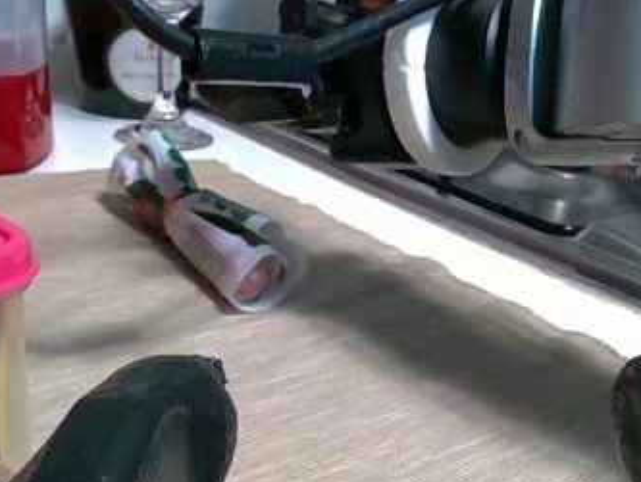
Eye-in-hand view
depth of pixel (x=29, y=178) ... 426 mm
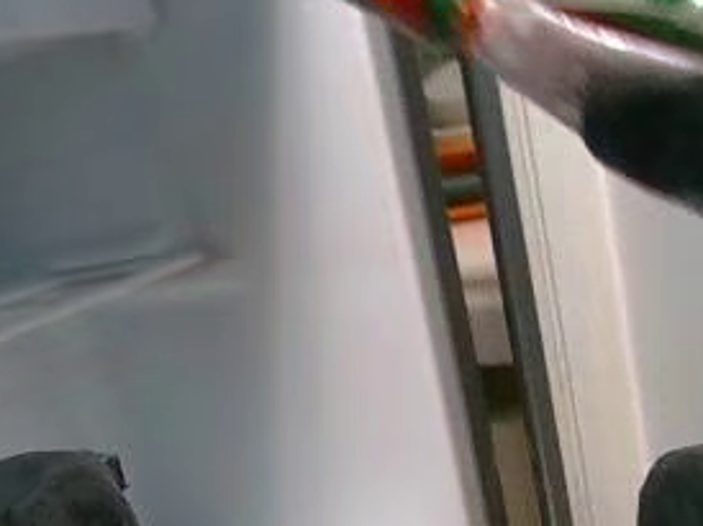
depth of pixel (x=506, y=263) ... 405 mm
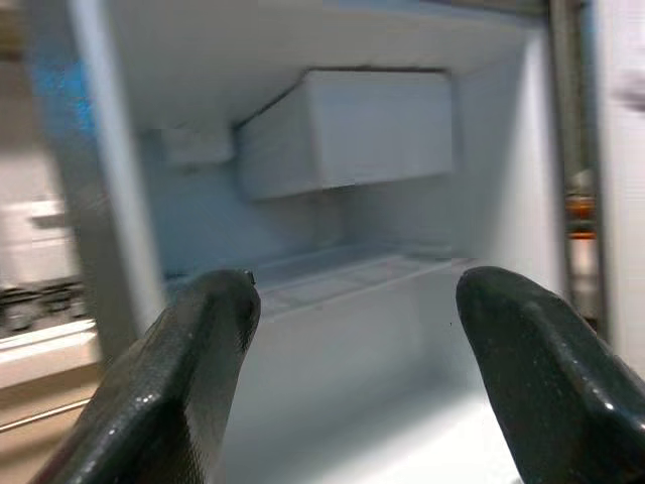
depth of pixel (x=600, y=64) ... 323 mm
